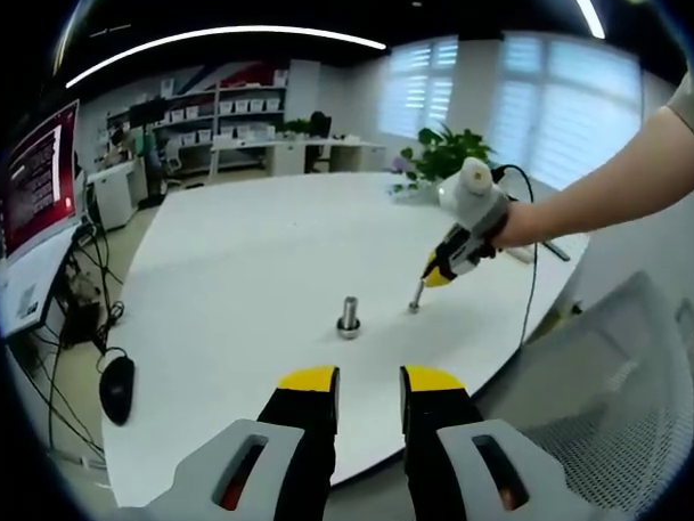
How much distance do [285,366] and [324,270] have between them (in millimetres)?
237

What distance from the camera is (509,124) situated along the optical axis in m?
1.840

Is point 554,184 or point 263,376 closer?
point 263,376

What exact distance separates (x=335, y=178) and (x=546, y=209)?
3.537 feet

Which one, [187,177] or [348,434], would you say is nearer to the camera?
[348,434]

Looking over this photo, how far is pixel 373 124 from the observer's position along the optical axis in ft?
13.122

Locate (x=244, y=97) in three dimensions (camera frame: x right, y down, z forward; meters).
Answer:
(-2.310, -3.495, 4.020)

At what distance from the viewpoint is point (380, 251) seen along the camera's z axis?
589 mm

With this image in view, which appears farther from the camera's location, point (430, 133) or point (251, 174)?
point (251, 174)

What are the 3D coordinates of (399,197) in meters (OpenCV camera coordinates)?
(0.222, -0.268, 0.991)

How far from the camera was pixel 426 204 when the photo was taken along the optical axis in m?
0.960

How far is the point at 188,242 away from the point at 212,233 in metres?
0.077

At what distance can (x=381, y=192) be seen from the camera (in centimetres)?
104.4

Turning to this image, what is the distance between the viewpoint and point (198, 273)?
0.450m

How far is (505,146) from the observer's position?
196.9 cm

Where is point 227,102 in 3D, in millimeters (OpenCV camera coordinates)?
(-2663, -3369, 3910)

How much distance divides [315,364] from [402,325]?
0.525 feet

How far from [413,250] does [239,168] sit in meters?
5.025

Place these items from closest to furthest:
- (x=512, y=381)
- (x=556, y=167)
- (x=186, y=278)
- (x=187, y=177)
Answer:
(x=512, y=381), (x=186, y=278), (x=556, y=167), (x=187, y=177)

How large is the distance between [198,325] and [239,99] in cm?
553.3

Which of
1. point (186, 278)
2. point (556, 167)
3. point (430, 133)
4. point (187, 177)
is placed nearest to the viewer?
point (186, 278)

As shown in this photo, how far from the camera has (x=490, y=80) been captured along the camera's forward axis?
1.831 m

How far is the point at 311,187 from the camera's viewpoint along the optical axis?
101.1cm
